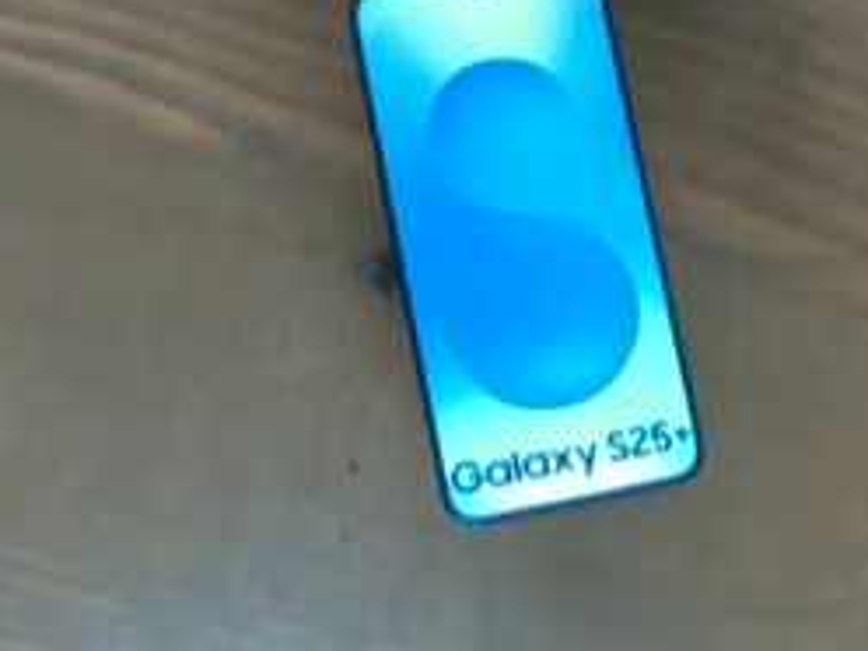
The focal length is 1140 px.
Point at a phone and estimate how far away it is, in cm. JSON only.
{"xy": [551, 355], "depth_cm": 32.2}
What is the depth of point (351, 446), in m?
0.321
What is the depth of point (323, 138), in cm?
32.9
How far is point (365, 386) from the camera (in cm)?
32.3
